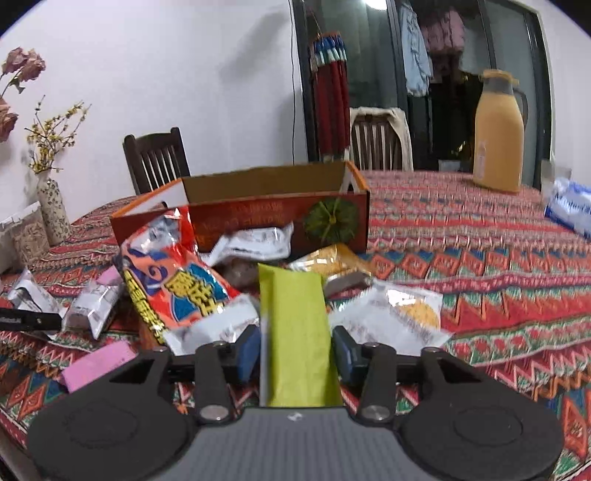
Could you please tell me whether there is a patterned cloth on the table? Yes, there is.
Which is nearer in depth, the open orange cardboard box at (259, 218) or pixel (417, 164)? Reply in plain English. The open orange cardboard box at (259, 218) is closest.
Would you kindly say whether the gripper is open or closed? Closed around an object
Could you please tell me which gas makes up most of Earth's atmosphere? Nitrogen
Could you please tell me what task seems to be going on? Picking up packets from a table
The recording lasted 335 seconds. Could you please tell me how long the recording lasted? 335 seconds
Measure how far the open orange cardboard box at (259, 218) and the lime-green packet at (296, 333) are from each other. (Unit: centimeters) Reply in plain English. That's roughly 17.7 cm.
